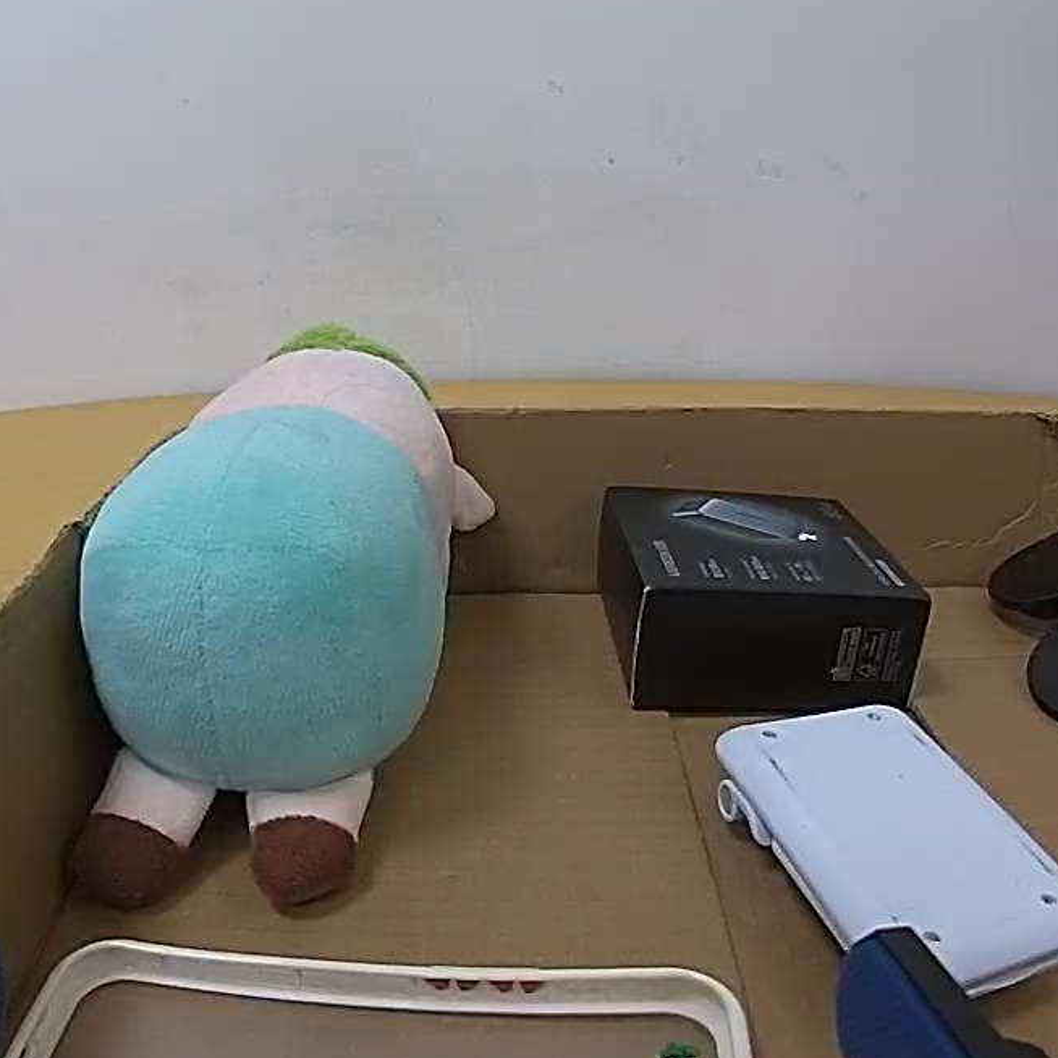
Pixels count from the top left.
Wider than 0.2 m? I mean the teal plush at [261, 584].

No.

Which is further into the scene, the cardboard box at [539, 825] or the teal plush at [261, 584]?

cardboard box

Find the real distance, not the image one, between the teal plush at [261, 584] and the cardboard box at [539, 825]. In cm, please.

10.1

